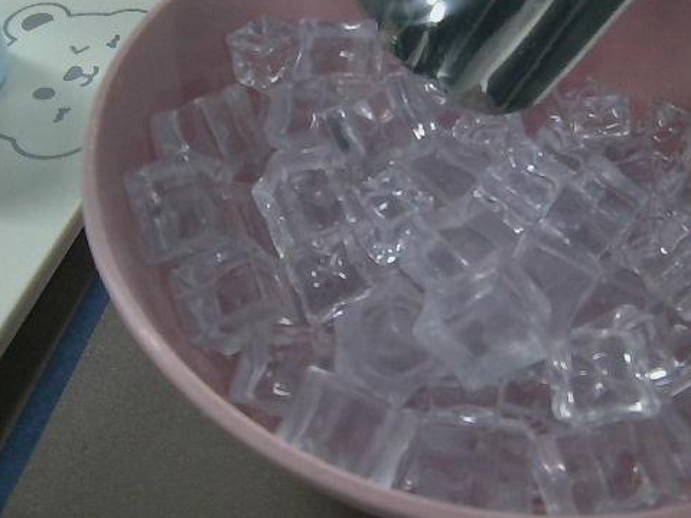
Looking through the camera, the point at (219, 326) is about 17 centimetres away.
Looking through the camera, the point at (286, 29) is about 21 centimetres away.
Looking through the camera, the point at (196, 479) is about 21 centimetres away.
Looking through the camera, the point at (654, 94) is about 21 centimetres away.
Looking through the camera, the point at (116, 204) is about 17 centimetres away.
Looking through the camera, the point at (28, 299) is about 24 centimetres away.
